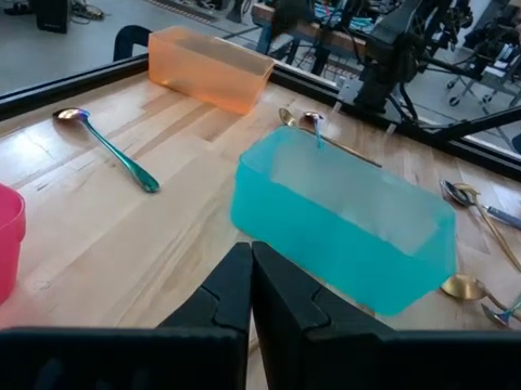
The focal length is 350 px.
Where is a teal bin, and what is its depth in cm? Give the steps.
Location: (377, 245)
Endpoints: (238, 168), (449, 275)
Size in pixels = √((449 - 238)² + (275 - 168)²) = 237 px
True size ≈ 17.3 cm
Distance from the camera = focal length × true size / size in pixels = 350 × 17.3 / 237 = 25.5 cm
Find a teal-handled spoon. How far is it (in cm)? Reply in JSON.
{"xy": [68, 114], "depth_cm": 39.0}
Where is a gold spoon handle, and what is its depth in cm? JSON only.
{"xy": [493, 228], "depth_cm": 45.7}
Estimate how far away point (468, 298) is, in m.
0.33
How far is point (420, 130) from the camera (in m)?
0.65
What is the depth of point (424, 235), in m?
0.36
